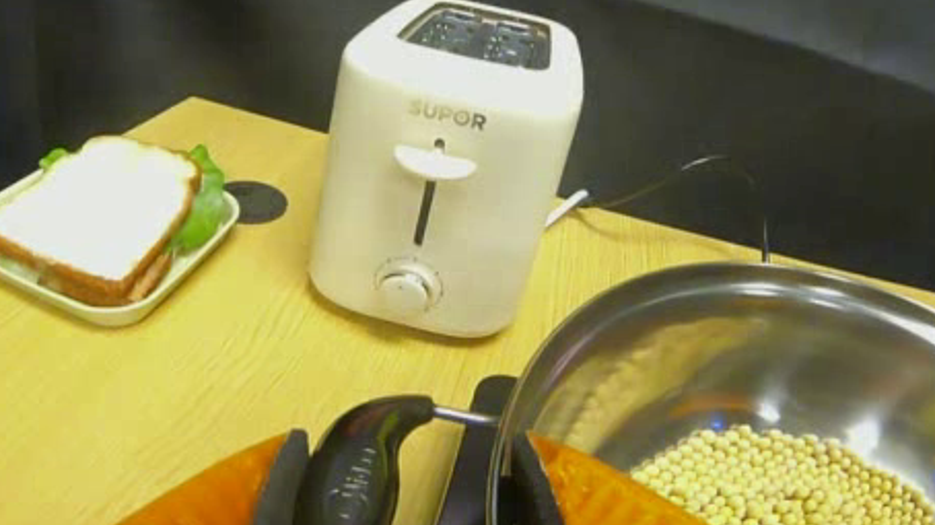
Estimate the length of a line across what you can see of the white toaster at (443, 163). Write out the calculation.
Actual size: about 11.2 cm
Endpoints: (331, 136), (557, 192)
Size in the image = sqrt((557 - 331)^2 + (192 - 136)^2) = 233 px
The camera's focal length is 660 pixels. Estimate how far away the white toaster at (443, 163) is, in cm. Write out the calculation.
Depth = focal length * actual size / size in the image = 660 * 11.2 / 233 = 31.7 cm
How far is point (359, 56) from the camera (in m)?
0.305
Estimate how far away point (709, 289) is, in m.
0.229
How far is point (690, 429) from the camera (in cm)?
22.0
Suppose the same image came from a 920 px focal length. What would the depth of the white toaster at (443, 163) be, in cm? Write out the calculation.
Depth = focal length * actual size / size in the image = 920 * 11.2 / 233 = 44.2 cm
